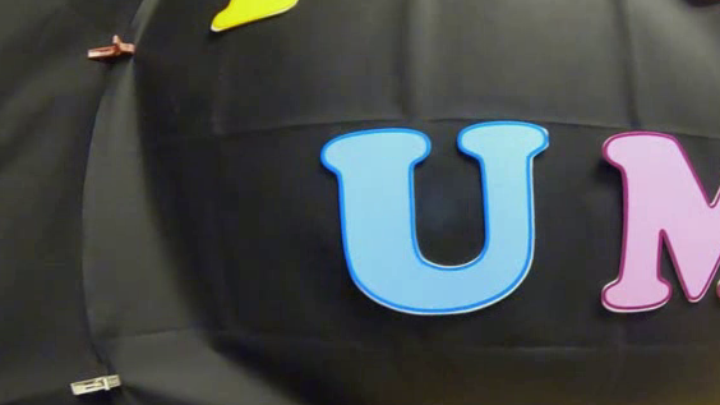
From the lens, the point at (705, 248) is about 46 centimetres away.
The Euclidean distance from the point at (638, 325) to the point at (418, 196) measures 42 centimetres.
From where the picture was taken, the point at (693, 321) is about 47 centimetres away.
